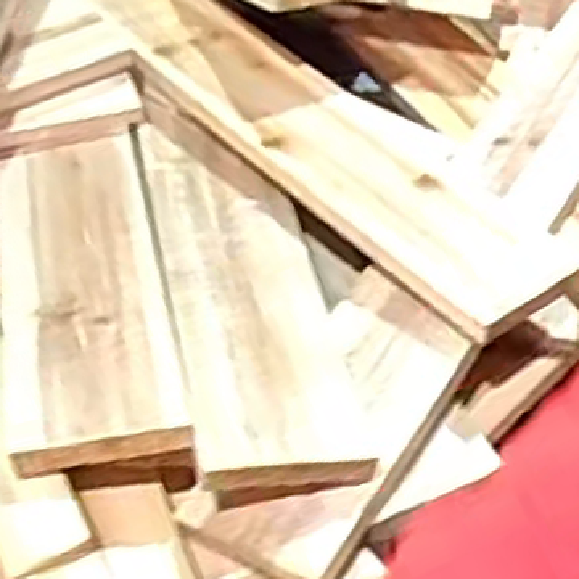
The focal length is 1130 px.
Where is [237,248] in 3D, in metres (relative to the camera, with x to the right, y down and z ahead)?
(-0.028, -0.022, 0.629)

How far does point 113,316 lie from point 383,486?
0.16 meters

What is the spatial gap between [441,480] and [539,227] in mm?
171

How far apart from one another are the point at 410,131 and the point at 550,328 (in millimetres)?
166

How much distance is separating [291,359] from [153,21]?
28.7cm

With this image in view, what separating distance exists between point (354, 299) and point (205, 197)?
111mm

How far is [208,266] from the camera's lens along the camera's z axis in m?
0.61

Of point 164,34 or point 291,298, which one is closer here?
point 291,298

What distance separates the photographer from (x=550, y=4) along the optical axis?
0.90 metres

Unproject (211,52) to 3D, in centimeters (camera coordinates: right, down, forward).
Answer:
(-4.9, -15.1, 73.2)

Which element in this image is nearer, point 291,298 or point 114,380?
point 114,380

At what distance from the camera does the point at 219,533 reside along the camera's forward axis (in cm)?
51.5

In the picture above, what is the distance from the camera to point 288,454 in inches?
20.03

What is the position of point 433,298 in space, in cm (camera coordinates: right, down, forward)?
(7.7, 0.5, 59.9)

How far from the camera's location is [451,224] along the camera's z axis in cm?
62.8

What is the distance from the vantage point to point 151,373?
0.54m

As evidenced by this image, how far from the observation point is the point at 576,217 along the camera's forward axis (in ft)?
2.11

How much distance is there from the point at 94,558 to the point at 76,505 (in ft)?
0.11

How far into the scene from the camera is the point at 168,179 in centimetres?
67.2

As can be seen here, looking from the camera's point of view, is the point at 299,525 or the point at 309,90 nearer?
the point at 299,525

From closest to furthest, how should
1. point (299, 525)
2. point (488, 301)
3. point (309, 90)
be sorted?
point (299, 525) → point (488, 301) → point (309, 90)

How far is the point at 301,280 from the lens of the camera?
62.2 centimetres

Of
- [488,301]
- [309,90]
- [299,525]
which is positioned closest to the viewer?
[299,525]
